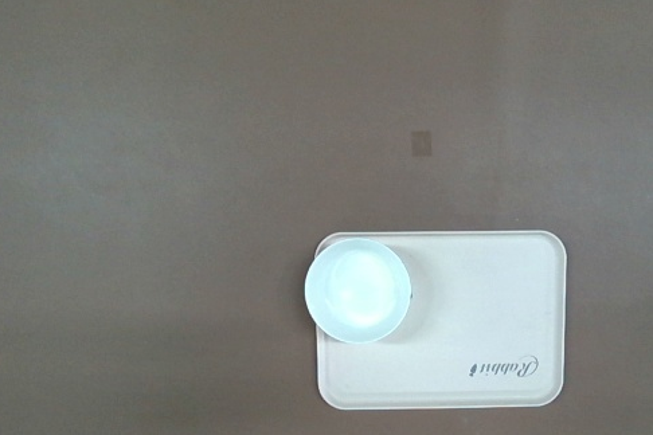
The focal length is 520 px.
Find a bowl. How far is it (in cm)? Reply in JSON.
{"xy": [358, 281], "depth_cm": 62.1}
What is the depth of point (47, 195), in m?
0.62
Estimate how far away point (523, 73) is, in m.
0.62
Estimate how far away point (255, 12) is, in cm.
60.5
